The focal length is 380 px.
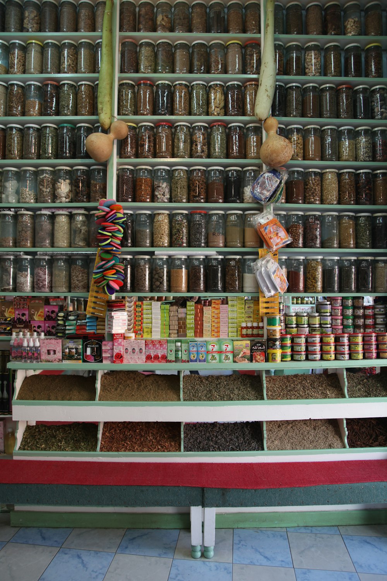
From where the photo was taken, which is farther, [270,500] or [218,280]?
[218,280]

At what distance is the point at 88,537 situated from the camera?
218cm

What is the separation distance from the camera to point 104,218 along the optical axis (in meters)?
2.27

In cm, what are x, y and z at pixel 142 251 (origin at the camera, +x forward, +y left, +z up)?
(251, 33, 26)

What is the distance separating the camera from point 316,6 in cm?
257

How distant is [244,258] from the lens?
2.55m

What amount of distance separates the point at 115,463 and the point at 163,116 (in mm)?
2204

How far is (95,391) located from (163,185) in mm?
1399

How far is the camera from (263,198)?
2352mm

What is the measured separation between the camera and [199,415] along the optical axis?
230cm

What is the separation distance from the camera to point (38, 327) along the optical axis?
2543 mm

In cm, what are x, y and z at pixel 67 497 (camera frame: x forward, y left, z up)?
(205, 68, -111)

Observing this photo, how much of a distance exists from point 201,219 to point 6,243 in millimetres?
1311

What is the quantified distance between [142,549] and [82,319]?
4.45 ft

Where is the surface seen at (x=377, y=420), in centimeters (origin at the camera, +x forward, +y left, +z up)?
(252, -122, -86)

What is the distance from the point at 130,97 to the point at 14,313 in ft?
5.36

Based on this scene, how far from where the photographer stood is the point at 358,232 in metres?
2.53

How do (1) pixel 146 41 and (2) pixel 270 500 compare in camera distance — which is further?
(1) pixel 146 41

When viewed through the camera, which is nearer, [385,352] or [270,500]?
[270,500]

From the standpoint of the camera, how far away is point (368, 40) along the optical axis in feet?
8.34

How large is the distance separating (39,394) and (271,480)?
1474 mm
